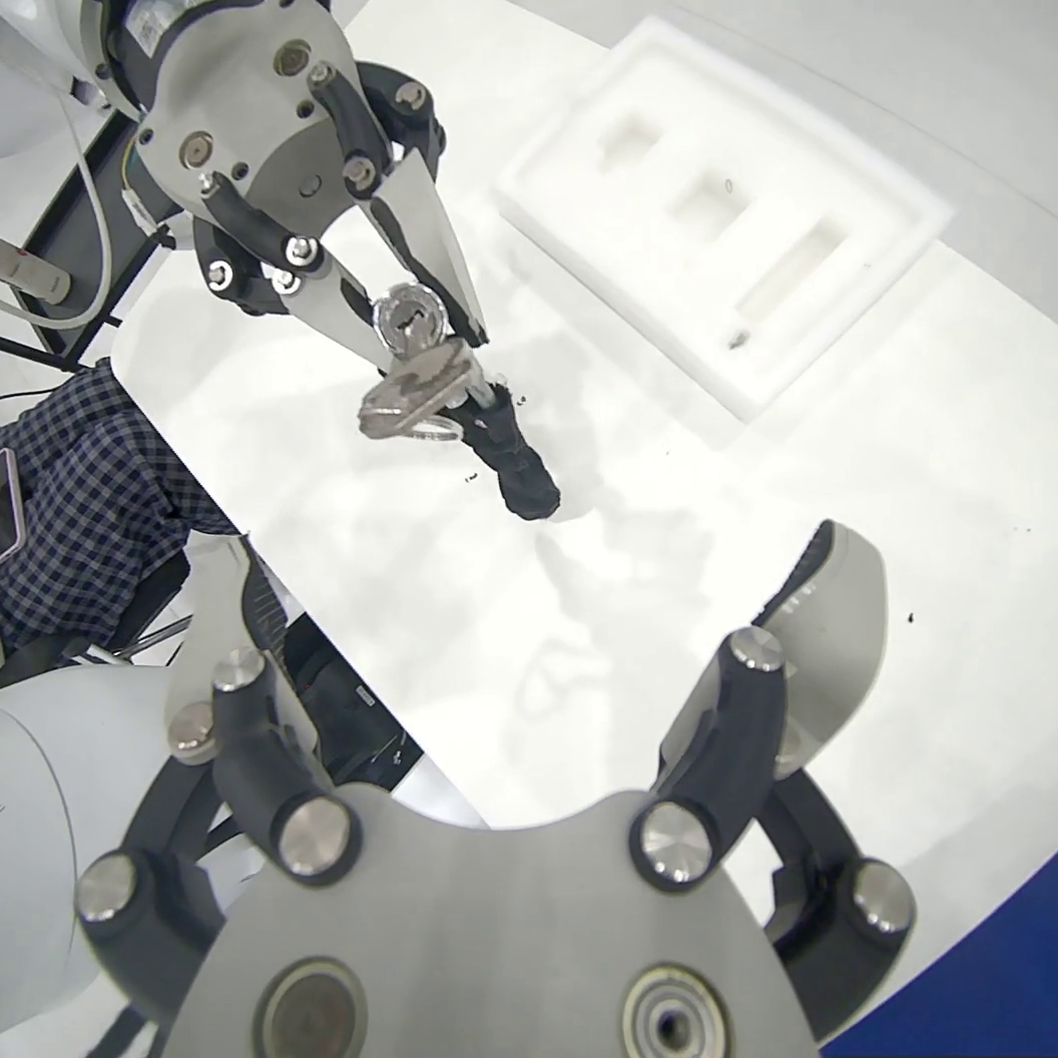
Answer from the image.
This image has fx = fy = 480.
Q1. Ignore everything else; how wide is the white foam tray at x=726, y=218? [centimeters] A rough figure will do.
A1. approx. 22 centimeters

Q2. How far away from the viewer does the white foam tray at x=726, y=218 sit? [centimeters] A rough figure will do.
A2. approx. 37 centimeters

